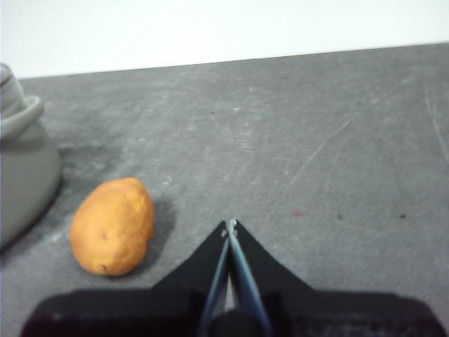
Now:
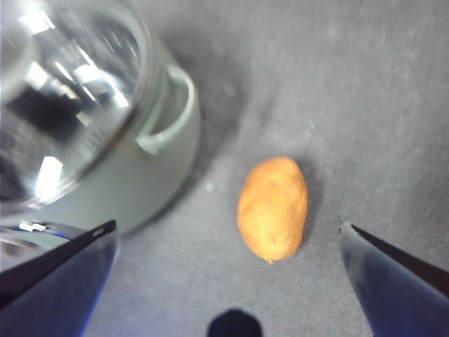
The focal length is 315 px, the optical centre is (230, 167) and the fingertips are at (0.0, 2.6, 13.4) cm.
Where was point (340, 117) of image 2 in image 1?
[194, 171]
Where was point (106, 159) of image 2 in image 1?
out of view
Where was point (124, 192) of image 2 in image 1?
out of view
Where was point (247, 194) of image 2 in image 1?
[84, 205]
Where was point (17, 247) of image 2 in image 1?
out of view
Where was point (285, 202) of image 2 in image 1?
[121, 199]
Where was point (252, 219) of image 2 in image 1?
[82, 218]
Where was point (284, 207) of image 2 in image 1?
[118, 202]
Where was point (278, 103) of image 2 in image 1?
[141, 168]
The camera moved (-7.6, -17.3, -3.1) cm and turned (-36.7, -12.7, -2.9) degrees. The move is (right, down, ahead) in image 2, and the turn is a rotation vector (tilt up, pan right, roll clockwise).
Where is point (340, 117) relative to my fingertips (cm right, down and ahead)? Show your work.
In image 1: (194, 171)
Lens distortion: small
With the camera's turn undone = (194, 171) rotated by (36.7, 12.7, 2.9) degrees = (273, -63)
Shift in y = -63 - 117 = -180 px
Pixels from centre = -63 - 167 = -230 px
Depth = (focal length * move down - pixels from centre * move ahead) / shift = (315 * (-17.3) - (-230) * (-3.1)) / (-180) = (-5449.5 - 713) / (-180) = -6162.5 / (-180) = 34.2 cm
Right of the camera = (x - centre x) * depth / focal length = (340 - 230) * 34.2 / 315 = 11.9 cm
Down from the camera = (y - centre y) * depth / focal length = (117 - 167) * 34.2 / 315 = -5.4 cm
Offset = (right, down, depth) - fingertips = (11.9, -5.4, 34.2) - (0.0, 2.6, 13.4) = (11.9, -8.0, 20.8) cm
Between the fingers? no
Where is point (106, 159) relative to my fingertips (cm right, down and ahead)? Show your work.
In image 1: out of view, so can't triangulate
Estimated depth: about 23.5 cm
Right of the camera = (x - centre x) * depth / focal length = (106 - 230) * 23.5 / 315 = -9.3 cm
Down from the camera = (y - centre y) * depth / focal length = (159 - 167) * 23.5 / 315 = -0.6 cm
Offset = (right, down, depth) - fingertips = (-9.3, -0.6, 23.5) - (0.0, 2.6, 13.4) = (-9.3, -3.2, 10.1) cm
Between the fingers? no
